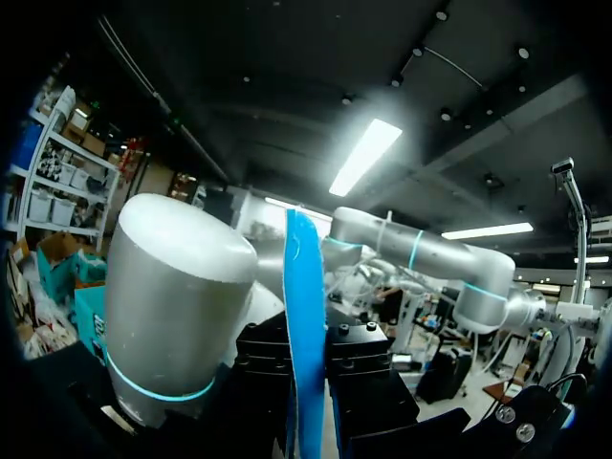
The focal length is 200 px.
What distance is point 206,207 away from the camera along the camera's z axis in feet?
5.511

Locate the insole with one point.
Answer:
[306,316]

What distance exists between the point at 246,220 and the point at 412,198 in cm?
354.0

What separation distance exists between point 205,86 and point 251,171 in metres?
2.475

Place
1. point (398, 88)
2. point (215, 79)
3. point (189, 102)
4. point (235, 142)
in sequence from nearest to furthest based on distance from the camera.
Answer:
point (398, 88) → point (215, 79) → point (189, 102) → point (235, 142)

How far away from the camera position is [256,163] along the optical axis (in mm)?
4049

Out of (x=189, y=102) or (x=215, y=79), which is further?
(x=189, y=102)

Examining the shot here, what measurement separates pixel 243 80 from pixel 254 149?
1640 millimetres

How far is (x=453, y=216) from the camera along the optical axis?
315.5 centimetres

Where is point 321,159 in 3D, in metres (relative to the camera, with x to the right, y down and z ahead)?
(0.172, -1.269, 3.220)

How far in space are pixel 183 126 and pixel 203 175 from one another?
1428 millimetres

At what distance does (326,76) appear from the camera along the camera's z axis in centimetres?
164.6

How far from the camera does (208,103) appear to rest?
245.4cm

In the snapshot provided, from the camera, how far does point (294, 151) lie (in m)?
3.247

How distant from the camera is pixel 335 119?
224.2 cm

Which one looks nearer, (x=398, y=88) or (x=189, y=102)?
(x=398, y=88)

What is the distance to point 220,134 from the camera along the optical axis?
3.170 metres

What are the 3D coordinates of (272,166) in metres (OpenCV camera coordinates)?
(-0.825, -1.428, 4.014)
